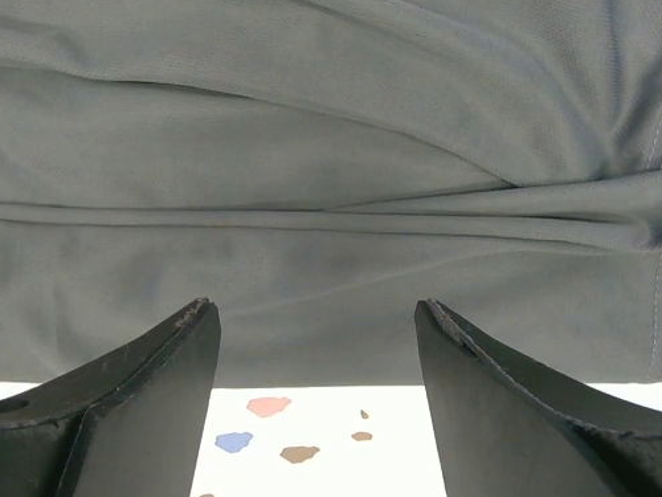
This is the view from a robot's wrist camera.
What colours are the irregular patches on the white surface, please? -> The patches are pinkish-red, blue and brown.
From the point at <86, 139>, how far is the shirt located at <285, 161>? -> Approx. 7.6 cm.
Please report the distance between the lens and the point at <86, 139>. -> Approx. 19.5 cm.
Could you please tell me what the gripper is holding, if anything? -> The gripper isn't holding anything; its jaws are open with a gap between them.
What's the range from the camera to the shirt located at <285, 161>? -> Approx. 20.6 cm.
what is distance between the point at <265, 423> and the point at <9, 37> -> Approx. 18.8 cm.
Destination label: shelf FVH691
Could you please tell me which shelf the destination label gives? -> Shelf FVH691
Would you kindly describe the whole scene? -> A piece of fabric with several folds and creases fills most of the view, lying on a pale surface with a speckled pattern. Two dark gripper jaws reach in from the lower left and lower right corners.
